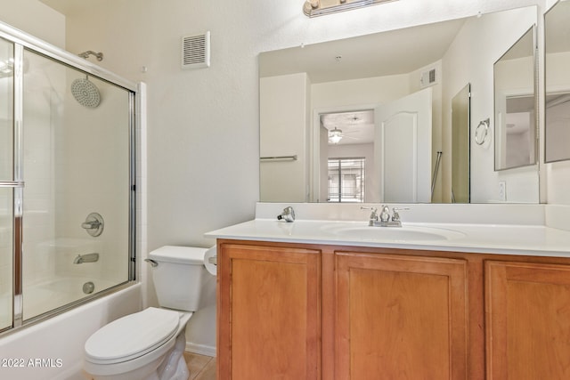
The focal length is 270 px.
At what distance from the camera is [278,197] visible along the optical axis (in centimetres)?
163

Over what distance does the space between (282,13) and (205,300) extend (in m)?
1.79

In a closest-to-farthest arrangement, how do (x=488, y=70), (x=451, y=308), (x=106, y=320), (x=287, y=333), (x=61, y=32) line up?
(x=451, y=308) → (x=287, y=333) → (x=488, y=70) → (x=106, y=320) → (x=61, y=32)

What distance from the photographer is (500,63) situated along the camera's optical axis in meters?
1.32

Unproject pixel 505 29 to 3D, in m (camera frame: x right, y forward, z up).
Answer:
(1.08, 1.31, 0.79)

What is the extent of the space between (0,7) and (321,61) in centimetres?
218

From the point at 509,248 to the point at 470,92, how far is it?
0.93 m

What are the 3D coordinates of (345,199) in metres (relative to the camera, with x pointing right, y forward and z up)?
(0.34, 1.53, -0.06)

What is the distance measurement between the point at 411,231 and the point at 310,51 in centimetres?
115

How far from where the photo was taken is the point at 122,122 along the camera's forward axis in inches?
75.9

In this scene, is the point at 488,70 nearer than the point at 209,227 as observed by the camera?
Yes

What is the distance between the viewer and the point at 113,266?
1.92 meters

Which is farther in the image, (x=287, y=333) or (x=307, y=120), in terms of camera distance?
(x=307, y=120)

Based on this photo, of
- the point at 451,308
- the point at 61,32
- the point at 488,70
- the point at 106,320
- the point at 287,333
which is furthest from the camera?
the point at 61,32

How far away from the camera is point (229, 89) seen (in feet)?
5.70

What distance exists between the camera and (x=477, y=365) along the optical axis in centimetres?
84

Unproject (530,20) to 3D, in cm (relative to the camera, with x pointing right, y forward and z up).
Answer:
(115, 126, 80)

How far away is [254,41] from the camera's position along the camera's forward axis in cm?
168

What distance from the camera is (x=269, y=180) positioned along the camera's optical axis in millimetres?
1652

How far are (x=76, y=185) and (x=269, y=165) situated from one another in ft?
4.66

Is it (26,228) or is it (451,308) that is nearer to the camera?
(451,308)

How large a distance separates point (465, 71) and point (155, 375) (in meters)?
2.18

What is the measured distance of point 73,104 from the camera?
1867 mm
